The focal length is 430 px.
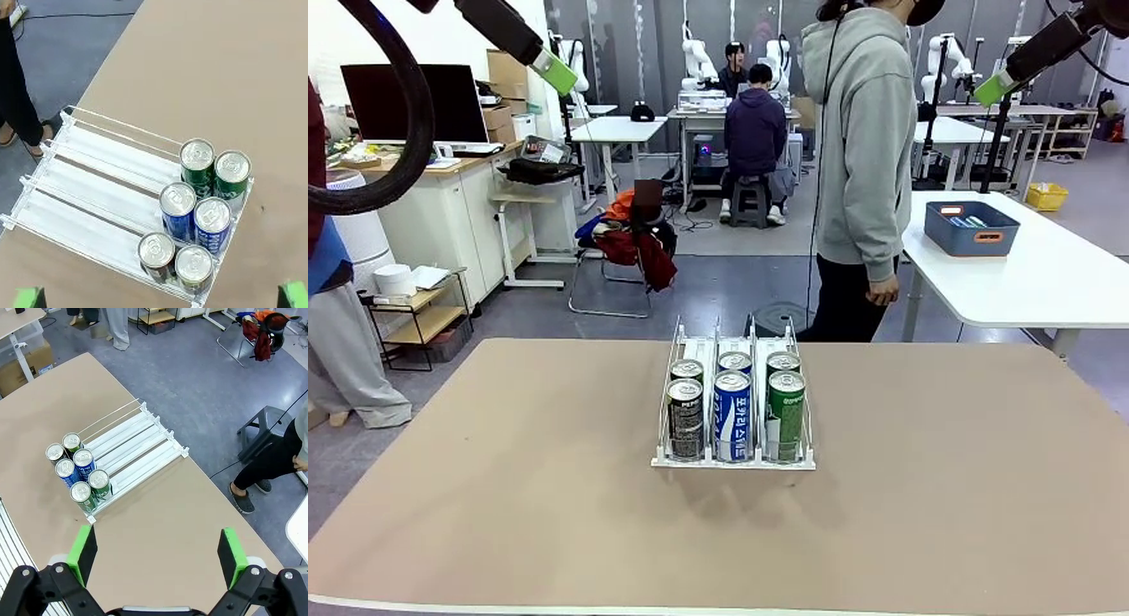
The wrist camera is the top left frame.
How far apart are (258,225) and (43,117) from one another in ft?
4.88

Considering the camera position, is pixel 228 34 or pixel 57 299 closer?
pixel 57 299

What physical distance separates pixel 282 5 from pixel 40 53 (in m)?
1.55

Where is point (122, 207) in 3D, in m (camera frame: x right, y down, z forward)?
(-0.054, 0.093, 0.737)

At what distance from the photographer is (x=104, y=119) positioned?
828 mm

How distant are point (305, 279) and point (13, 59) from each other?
1.14m

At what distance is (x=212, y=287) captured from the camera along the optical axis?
2.174 ft

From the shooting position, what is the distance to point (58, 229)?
0.73 m

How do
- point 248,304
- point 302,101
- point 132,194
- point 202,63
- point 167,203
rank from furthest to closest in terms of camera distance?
1. point 202,63
2. point 302,101
3. point 132,194
4. point 248,304
5. point 167,203

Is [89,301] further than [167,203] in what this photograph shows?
Yes

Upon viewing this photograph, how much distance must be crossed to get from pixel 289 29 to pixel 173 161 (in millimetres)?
412

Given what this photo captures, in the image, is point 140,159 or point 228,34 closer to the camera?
point 140,159

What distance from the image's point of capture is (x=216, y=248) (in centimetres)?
63.2

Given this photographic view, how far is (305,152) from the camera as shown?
0.75 m

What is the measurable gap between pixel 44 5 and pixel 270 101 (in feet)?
6.22

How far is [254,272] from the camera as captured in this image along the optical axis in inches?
26.20

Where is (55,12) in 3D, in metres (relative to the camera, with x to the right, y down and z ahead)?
(-0.552, -0.792, 2.289)

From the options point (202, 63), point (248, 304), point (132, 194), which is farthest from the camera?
point (202, 63)

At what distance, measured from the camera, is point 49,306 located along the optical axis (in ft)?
2.21

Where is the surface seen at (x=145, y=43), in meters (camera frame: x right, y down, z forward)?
(-0.019, -0.238, 0.909)

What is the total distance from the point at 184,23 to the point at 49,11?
1607 millimetres

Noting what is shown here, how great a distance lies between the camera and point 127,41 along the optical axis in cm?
92.0

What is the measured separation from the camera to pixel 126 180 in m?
0.76
